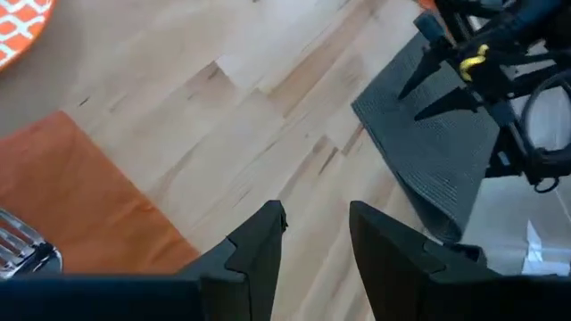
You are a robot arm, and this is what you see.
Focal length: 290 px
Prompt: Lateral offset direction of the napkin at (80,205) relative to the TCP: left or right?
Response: left

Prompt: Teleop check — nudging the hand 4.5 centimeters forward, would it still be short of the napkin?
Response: Yes

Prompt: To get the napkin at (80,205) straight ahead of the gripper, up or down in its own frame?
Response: Down

